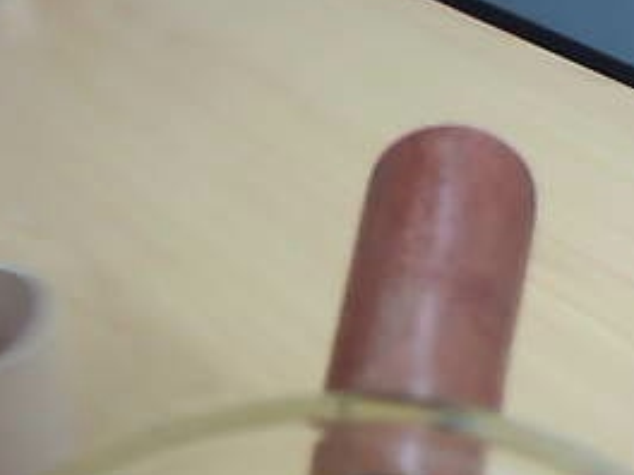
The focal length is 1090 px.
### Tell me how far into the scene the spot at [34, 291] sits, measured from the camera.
About 45 cm.

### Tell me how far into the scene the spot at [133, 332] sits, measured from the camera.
About 57 cm.

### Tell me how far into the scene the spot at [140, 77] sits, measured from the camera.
About 82 cm.

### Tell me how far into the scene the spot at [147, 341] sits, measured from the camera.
About 57 cm.

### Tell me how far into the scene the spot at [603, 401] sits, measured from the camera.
About 50 cm.

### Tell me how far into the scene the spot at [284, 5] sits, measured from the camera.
About 91 cm.

